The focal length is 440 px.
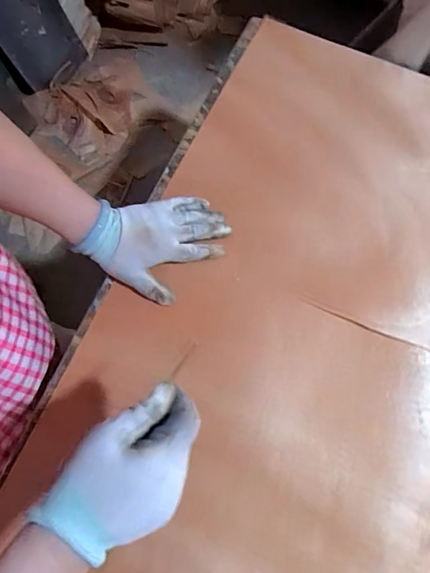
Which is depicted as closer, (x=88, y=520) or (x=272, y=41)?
(x=88, y=520)

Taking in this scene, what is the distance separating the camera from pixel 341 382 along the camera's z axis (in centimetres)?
53.9

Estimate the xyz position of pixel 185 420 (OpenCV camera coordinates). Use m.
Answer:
(-0.021, 0.098, 0.331)

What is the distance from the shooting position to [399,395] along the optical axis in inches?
20.75

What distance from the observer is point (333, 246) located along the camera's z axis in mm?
560

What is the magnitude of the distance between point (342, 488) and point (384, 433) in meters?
0.079

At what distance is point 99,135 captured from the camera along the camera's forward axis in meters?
1.227

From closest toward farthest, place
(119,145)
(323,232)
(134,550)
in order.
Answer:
(134,550), (323,232), (119,145)

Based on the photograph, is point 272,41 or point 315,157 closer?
point 315,157

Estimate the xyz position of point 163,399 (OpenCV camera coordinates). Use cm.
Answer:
(-4.0, 8.7, 35.1)

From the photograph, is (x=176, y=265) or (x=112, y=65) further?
(x=112, y=65)

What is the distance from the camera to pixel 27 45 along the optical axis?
112.8cm

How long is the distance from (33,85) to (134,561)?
3.840 feet

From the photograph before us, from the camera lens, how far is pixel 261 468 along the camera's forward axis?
511 millimetres

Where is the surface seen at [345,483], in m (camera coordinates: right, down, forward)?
(0.146, 0.219, 0.502)

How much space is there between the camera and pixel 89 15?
1.251 m

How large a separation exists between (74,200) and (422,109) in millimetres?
524

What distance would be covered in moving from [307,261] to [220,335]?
147mm

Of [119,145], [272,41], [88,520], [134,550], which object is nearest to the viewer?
[88,520]

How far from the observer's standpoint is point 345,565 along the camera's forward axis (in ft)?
1.602

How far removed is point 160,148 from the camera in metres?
1.236

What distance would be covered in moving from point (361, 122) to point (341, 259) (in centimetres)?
22.7

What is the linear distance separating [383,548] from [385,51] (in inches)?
27.67
